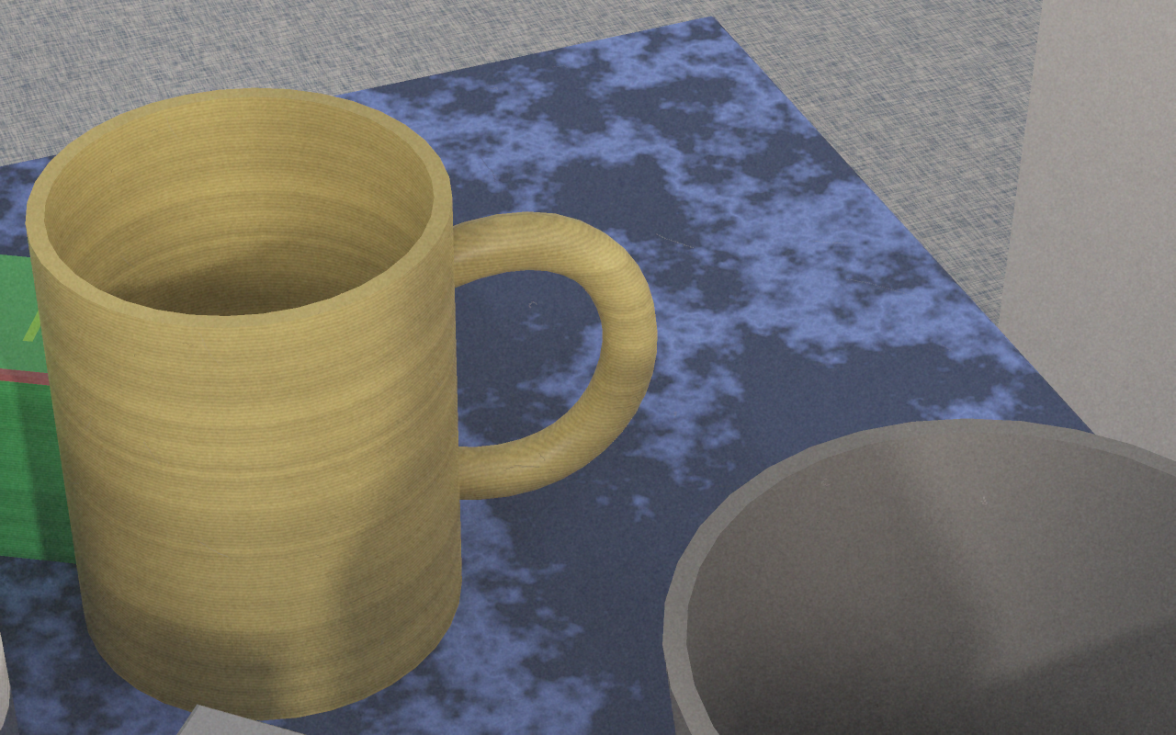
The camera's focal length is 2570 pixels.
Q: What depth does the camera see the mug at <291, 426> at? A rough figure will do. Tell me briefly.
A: 0.41 m.
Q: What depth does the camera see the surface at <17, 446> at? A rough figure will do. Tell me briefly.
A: 0.46 m.
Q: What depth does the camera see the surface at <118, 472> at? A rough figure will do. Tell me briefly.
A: 0.42 m.
